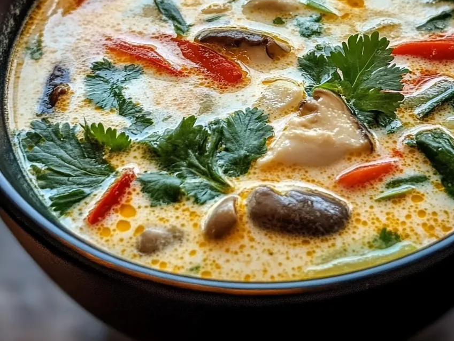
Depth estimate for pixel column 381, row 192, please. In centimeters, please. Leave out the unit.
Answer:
29.6
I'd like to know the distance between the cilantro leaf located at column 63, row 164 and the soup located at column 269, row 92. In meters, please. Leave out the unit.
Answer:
0.057
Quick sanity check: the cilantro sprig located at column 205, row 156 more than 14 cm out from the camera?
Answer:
Yes
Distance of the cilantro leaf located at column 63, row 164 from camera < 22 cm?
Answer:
No
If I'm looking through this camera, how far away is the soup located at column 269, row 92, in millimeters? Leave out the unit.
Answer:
317
